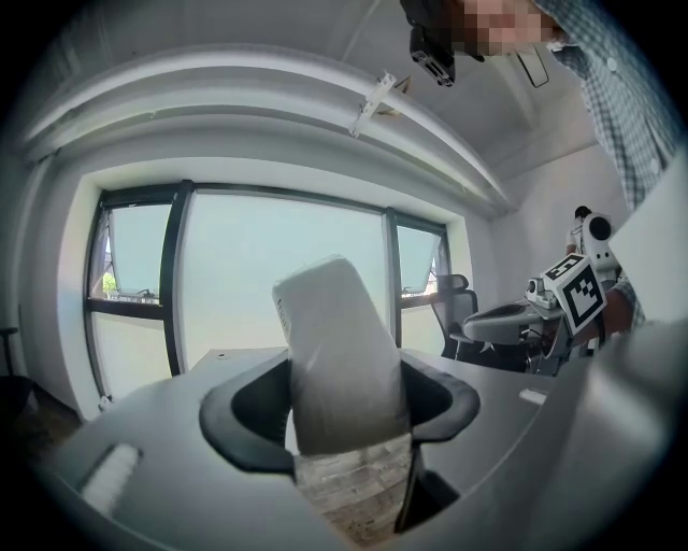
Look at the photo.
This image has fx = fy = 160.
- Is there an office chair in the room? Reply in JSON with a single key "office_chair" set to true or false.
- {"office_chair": true}
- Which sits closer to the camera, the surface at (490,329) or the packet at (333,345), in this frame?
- The packet at (333,345).
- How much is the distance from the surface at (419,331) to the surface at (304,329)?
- 6.0 feet.
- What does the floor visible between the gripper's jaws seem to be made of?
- Wood or wood-look planks
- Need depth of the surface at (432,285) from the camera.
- 6.5 feet.
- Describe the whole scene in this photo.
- A wide fisheye view shows a white room with dark-framed windows and thick pale pipes running overhead. In the foreground, a pale, rounded rectangular object sits between two dark gripper jaws. On the right are a person in a checked shirt, an office chair and some equipment with a black-and-white marker cube.
